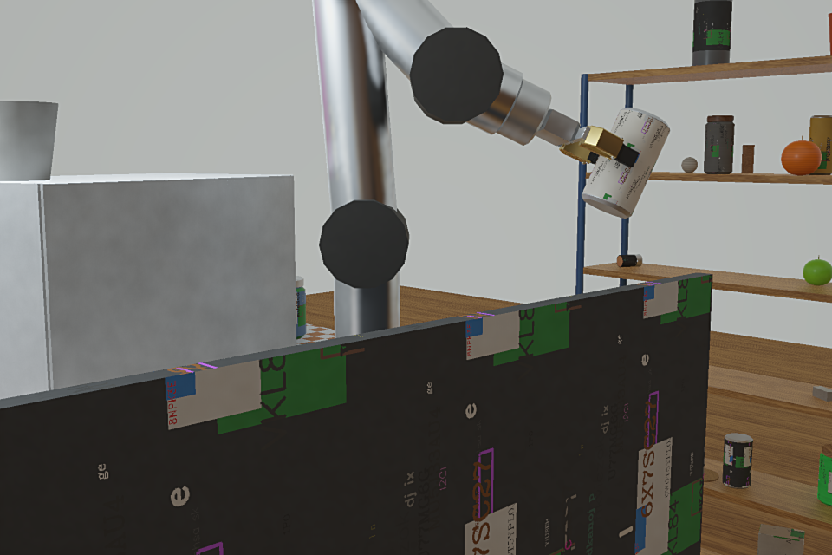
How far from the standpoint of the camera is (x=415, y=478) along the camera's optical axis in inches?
29.31

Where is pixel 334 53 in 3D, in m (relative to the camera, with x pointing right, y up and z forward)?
(-0.095, 0.262, 1.070)

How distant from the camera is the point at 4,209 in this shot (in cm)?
88.6

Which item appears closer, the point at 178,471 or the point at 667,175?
the point at 178,471

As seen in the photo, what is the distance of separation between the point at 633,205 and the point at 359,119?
1.136 feet

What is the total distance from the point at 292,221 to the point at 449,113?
1.016ft

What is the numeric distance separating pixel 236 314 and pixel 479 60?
0.430 meters

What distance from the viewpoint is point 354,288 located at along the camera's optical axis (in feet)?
3.627

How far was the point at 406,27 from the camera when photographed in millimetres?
1049

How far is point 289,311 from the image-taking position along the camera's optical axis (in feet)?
4.096

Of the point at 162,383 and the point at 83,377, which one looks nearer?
the point at 162,383

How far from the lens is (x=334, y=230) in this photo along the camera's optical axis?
1.077 m

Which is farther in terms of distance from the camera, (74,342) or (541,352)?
(74,342)

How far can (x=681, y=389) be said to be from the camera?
1047 millimetres

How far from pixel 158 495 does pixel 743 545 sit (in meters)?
2.316

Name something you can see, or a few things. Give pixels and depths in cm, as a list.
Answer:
- cup [27, 140]: 94.7 cm

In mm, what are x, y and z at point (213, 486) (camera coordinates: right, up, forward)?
(-134, -138, 606)

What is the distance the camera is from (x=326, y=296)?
6.993 metres
